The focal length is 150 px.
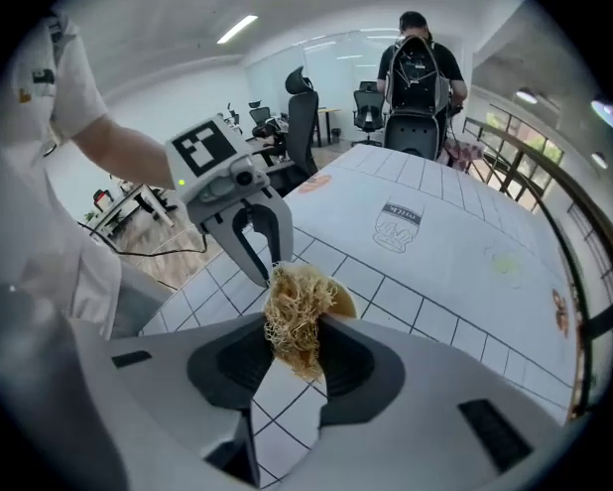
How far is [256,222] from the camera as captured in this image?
0.693 feet

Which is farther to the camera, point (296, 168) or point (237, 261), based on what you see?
point (296, 168)

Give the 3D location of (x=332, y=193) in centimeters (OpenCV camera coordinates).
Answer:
(7.0, -13.6, 38.2)

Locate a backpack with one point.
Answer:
(418, 63)

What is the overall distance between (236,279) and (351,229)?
0.241m

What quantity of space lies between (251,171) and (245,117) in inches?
215.30

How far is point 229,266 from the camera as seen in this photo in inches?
10.76

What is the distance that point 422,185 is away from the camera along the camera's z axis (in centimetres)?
36.5

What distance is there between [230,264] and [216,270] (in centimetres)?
3.2

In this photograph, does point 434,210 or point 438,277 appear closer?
point 438,277

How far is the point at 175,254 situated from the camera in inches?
57.97

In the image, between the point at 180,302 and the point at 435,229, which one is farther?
the point at 435,229

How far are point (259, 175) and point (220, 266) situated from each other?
0.208m

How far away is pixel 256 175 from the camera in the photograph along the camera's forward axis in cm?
15.5

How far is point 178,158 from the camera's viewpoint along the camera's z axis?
107mm

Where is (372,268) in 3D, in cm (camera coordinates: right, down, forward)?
(11.0, 3.8, 23.9)

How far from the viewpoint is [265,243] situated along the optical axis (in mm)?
313

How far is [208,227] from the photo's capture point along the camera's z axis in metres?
0.146
